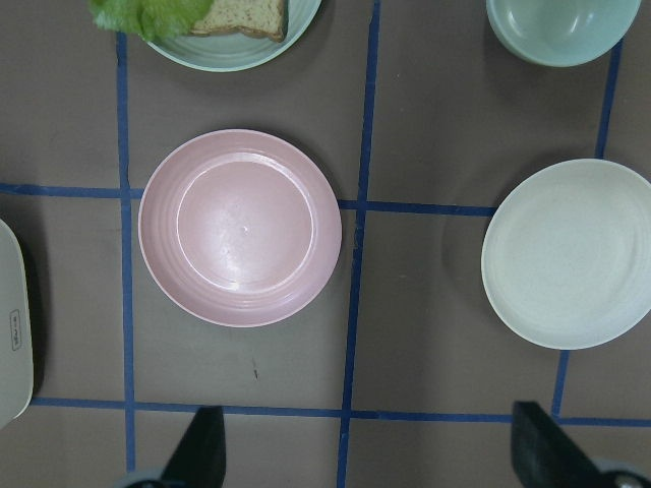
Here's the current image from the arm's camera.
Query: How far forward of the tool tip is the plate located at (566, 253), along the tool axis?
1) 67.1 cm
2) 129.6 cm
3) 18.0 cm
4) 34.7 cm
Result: 4)
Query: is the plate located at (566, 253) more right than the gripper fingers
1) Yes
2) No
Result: 1)
